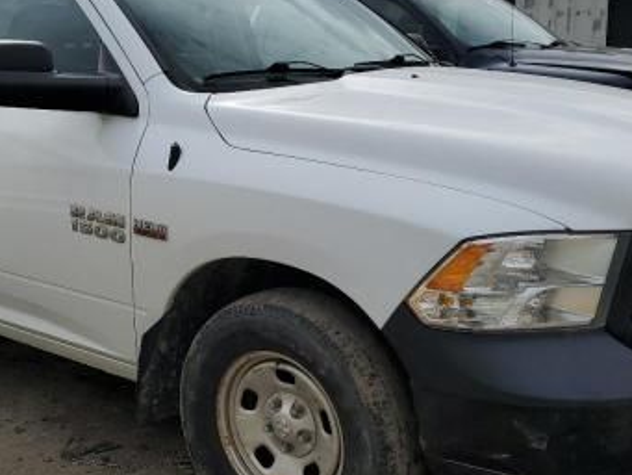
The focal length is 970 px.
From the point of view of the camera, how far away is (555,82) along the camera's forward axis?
373 centimetres

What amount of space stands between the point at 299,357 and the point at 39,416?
182 cm

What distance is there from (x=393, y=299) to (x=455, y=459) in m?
0.45

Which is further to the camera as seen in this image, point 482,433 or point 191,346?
point 191,346

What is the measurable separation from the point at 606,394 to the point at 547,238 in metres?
0.41

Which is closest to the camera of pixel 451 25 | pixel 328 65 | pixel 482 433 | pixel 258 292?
pixel 482 433

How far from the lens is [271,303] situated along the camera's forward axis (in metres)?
2.85

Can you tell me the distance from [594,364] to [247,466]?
3.80ft

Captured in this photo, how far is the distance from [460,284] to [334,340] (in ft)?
1.36

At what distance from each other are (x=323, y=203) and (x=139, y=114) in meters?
0.83

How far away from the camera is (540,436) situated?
2.48m

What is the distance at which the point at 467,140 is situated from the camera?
105 inches

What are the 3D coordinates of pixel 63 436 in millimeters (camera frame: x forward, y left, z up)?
(3913, 1037, -821)

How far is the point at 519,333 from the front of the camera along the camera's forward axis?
2493 millimetres

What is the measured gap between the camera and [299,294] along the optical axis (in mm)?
2859

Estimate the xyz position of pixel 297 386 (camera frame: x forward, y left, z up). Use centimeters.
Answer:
(289, 6, -45)

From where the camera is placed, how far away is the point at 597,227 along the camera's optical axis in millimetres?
2471

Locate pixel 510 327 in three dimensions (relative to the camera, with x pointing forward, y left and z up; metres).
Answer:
(2.50, -0.49, -0.23)

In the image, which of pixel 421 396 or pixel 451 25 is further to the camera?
pixel 451 25

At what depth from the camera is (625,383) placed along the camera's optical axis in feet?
8.12

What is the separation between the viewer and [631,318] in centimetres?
256

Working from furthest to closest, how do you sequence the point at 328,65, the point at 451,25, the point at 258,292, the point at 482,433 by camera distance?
the point at 451,25
the point at 328,65
the point at 258,292
the point at 482,433

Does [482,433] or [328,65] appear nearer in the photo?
[482,433]
